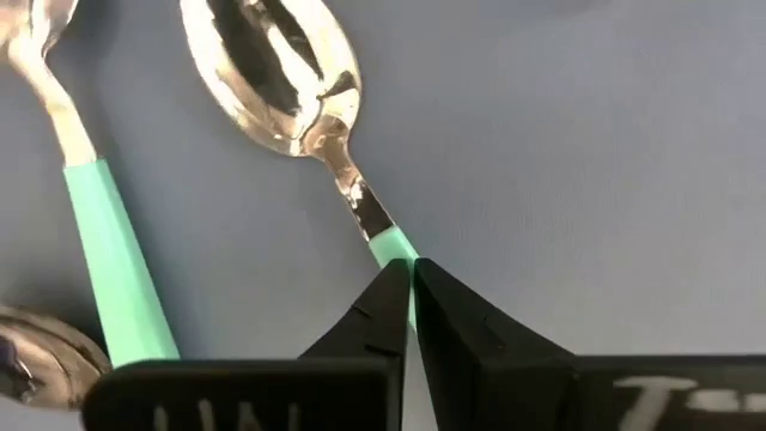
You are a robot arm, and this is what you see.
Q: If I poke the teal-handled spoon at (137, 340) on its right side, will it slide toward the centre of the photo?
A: no
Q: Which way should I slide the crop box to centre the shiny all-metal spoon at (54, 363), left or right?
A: left
